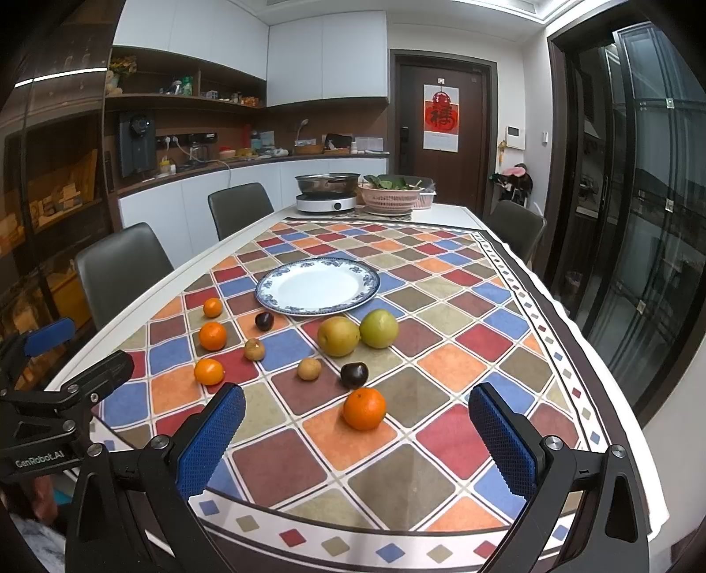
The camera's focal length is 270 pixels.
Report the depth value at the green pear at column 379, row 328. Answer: 32.1 centimeters
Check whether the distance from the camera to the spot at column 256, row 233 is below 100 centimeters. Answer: yes
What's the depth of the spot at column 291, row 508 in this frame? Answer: 16.7 centimeters
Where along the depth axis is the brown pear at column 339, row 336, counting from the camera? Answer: 30.6 centimeters
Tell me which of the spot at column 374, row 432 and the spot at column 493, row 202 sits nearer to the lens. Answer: the spot at column 374, row 432
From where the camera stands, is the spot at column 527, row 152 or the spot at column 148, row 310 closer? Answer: the spot at column 148, row 310
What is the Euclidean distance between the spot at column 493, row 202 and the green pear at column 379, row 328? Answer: 238.3 centimeters
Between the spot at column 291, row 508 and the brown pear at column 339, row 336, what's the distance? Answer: 19.0 centimeters
